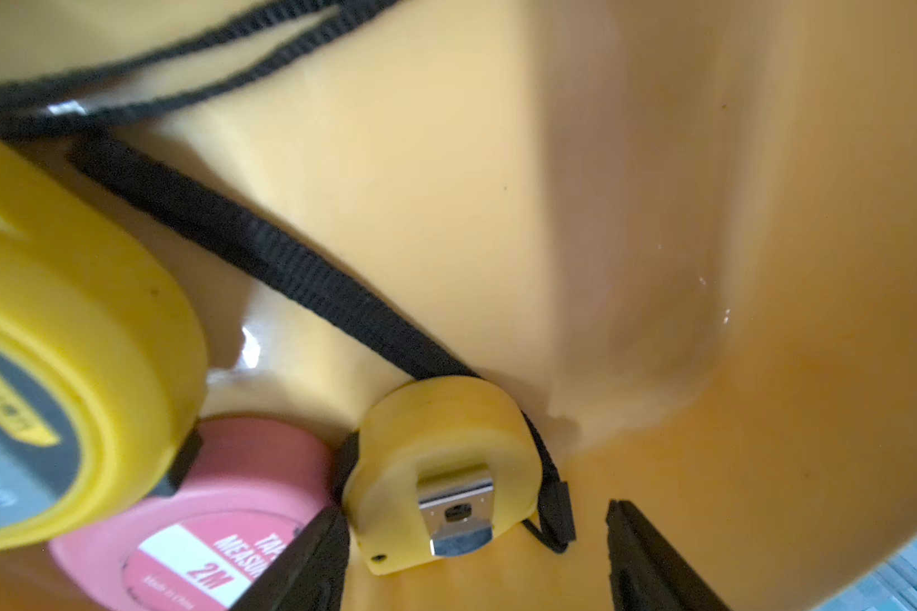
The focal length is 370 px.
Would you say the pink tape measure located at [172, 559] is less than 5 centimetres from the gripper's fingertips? no
